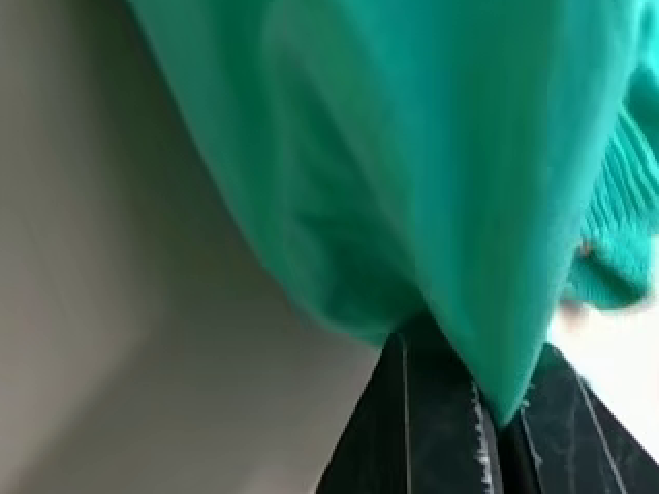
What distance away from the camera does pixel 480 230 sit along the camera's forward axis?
67 mm

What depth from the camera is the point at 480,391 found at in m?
0.068

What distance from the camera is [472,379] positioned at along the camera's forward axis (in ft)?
0.225

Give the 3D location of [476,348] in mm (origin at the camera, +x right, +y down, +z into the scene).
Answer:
(13, 9, 69)

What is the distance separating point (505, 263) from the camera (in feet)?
0.218

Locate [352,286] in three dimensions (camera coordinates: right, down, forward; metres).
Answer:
(0.003, 0.004, 0.085)

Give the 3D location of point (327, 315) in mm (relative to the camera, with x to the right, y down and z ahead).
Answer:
(0, 7, 88)

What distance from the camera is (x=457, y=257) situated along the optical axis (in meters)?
0.069

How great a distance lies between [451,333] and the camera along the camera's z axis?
0.070 m

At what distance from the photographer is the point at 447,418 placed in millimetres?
66

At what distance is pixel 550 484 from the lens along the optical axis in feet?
0.199

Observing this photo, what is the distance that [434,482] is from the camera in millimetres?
61
